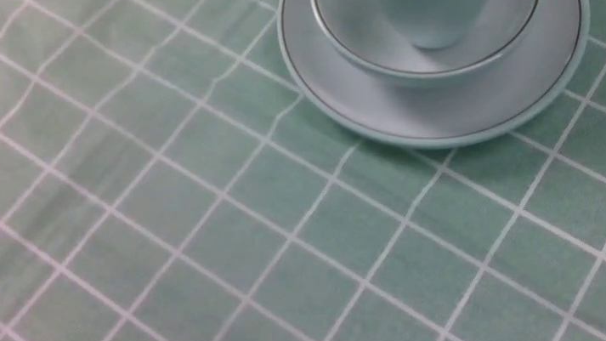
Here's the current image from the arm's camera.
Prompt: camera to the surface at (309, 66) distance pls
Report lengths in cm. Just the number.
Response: 45.2

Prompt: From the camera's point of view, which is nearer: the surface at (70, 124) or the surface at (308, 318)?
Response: surface at (308, 318)

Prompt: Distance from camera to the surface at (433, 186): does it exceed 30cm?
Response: Yes

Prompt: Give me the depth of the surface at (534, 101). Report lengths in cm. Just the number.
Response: 40.9

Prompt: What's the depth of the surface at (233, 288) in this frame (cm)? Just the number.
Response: 41.6

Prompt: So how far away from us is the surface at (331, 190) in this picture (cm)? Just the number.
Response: 42.9

